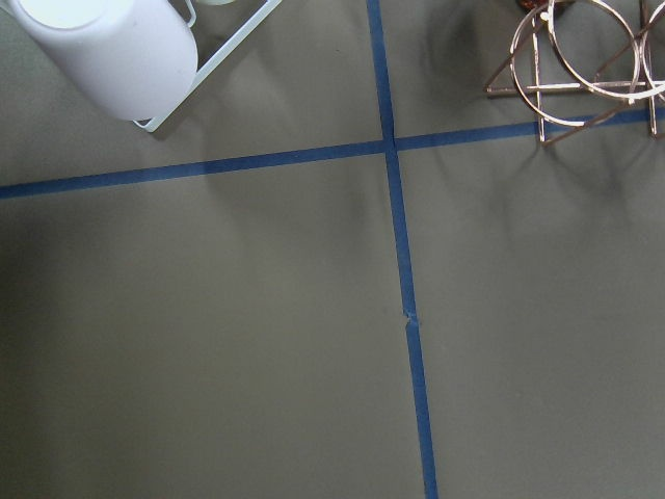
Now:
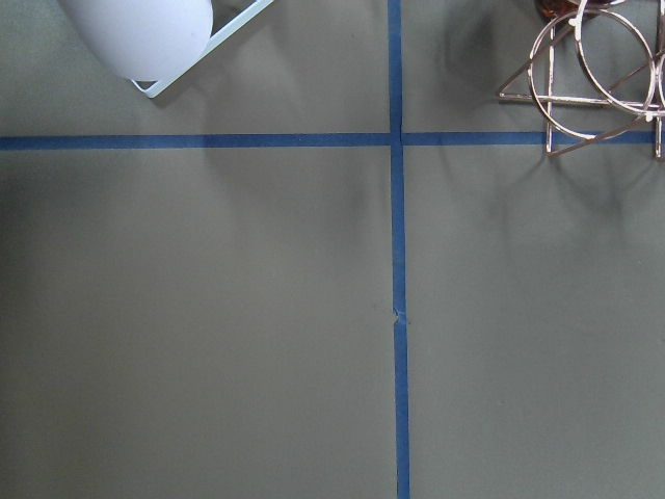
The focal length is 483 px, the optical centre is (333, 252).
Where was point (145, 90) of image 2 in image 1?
[144, 126]
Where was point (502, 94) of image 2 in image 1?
[489, 89]
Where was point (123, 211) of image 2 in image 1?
[134, 243]
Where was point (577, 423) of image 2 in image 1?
[599, 407]
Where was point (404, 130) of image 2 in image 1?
[397, 136]
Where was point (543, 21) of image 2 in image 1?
[523, 12]
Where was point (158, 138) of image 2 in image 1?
[161, 170]
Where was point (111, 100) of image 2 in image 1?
[113, 138]
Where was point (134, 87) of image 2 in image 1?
[133, 124]
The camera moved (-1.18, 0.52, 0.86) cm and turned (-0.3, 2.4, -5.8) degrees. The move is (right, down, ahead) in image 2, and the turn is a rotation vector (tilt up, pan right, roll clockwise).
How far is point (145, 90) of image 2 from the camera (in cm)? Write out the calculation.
Match in image 1: (144, 126)
Lens distortion: small
With the camera's turn undone = (144, 126) rotated by (0.3, -2.4, 5.8) degrees = (134, 101)
Disparity in x = 134 - 145 = -11 px
Pixels from centre = 134 - 333 = -199 px
Depth = (focal length * move right - pixels from centre * move ahead) / disparity = (483 * (-1.18) - (-199) * 0.86) / (-11) = (-569.94 - (-171.14)) / (-11) = -398.8 / (-11) = 36.3 cm
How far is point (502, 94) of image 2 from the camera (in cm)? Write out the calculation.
Match in image 1: (489, 89)
Lens distortion: small
With the camera's turn undone = (489, 89) rotated by (0.3, -2.4, 5.8) degrees = (483, 104)
Disparity in x = 483 - 502 = -19 px
Pixels from centre = 483 - 333 = 150 px
Depth = (focal length * move right - pixels from centre * move ahead) / disparity = (483 * (-1.18) - 150 * 0.86) / (-19) = (-569.94 - 129) / (-19) = -698.94 / (-19) = 36.8 cm
